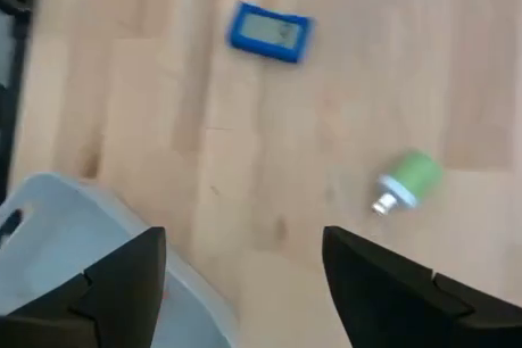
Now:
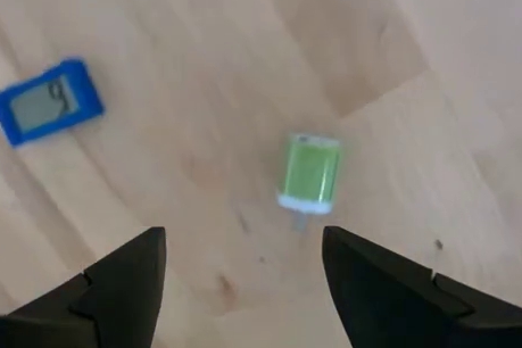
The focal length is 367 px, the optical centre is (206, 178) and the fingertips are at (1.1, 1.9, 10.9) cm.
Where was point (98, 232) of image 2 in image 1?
[221, 137]
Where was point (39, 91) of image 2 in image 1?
[272, 22]
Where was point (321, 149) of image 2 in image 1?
[427, 157]
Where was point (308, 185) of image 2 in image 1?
[410, 178]
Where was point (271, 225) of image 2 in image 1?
[347, 204]
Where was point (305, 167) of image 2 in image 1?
[412, 165]
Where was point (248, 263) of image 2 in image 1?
[311, 222]
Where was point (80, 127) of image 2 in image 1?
[271, 63]
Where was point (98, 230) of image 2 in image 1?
[223, 135]
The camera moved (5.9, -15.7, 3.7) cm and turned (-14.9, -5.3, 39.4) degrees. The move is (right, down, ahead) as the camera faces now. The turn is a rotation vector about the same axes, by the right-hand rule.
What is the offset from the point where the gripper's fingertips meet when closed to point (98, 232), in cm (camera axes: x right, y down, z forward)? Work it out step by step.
Match in image 1: (221, 137)
Lens distortion: small
Without the rotation = (221, 137) rotated by (14.9, 5.3, -39.4) degrees = (190, 30)
Shift in y = 30 - 232 = -202 px
Pixels from centre = 30 - 178 = -148 px
Depth = (focal length * move down - pixels from centre * move ahead) / shift = (367 * (-15.7) - (-148) * 3.7) / (-202) = (-5761.9 - (-547.6)) / (-202) = -5214.3 / (-202) = 25.8 cm
Right of the camera = (x - centre x) * depth / focal length = (98 - 206) * 25.8 / 367 = -7.6 cm
Down from the camera = (y - centre y) * depth / focal length = (232 - 178) * 25.8 / 367 = 3.8 cm
From the fingertips = (right, down, depth) - fingertips = (-7.6, 3.8, 25.8) - (1.1, 1.9, 10.9) = (-8.7, 1.9, 14.9) cm
Would the fingertips close on that exact spot? no
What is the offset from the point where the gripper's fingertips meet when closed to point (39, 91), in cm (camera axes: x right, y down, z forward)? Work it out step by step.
Match in image 1: (272, 22)
Lens distortion: small
Without the rotation = (272, 22) rotated by (14.9, 5.3, -39.4) degrees = (148, -123)
Shift in y = -123 - 91 = -214 px
Pixels from centre = -123 - 178 = -301 px
Depth = (focal length * move down - pixels from centre * move ahead) / shift = (367 * (-15.7) - (-301) * 3.7) / (-214) = (-5761.9 - (-1113.7)) / (-214) = -4648.2 / (-214) = 21.7 cm
Right of the camera = (x - centre x) * depth / focal length = (39 - 206) * 21.7 / 367 = -9.9 cm
Down from the camera = (y - centre y) * depth / focal length = (91 - 178) * 21.7 / 367 = -5.1 cm
From the fingertips = (right, down, depth) - fingertips = (-9.9, -5.1, 21.7) - (1.1, 1.9, 10.9) = (-11.0, -7.0, 10.8) cm
Would the fingertips close on that exact spot? no
